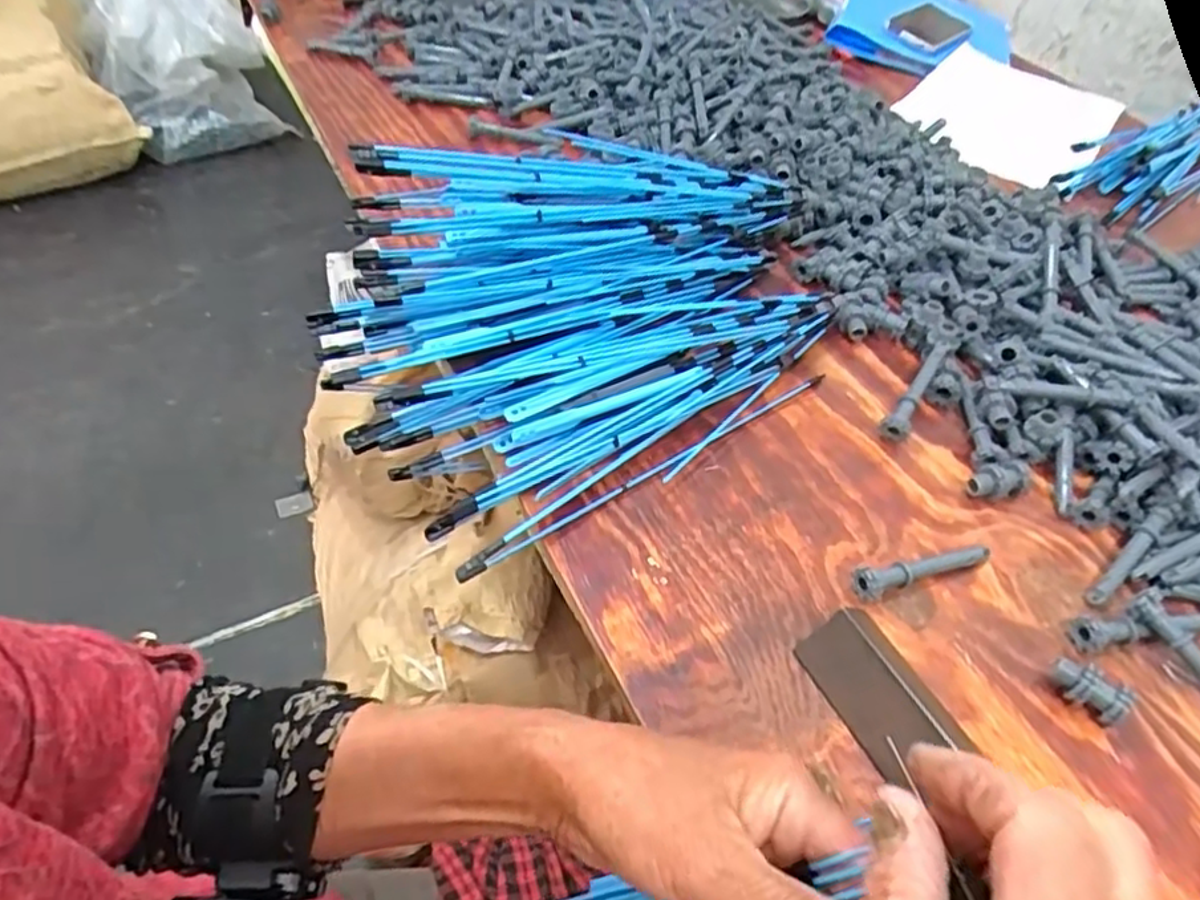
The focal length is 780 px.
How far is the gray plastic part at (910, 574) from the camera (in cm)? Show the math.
Opposite edges: (851, 585), (988, 557)
Actual size ≈ 8.4 cm
Size in the image = √((988 − 851)² + (585 − 557)²) = 140 px
Distance from the camera = focal length × actual size ÷ size in the image = 780 × 8.4 ÷ 140 = 46.8 cm
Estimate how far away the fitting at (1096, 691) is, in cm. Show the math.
Opposite edges: (1053, 665), (1127, 715)
Actual size ≈ 4.8 cm
Size in the image = √((1127 − 1053)² + (715 − 665)²) = 89 px
Distance from the camera = focal length × actual size ÷ size in the image = 780 × 4.8 ÷ 89 = 42.1 cm
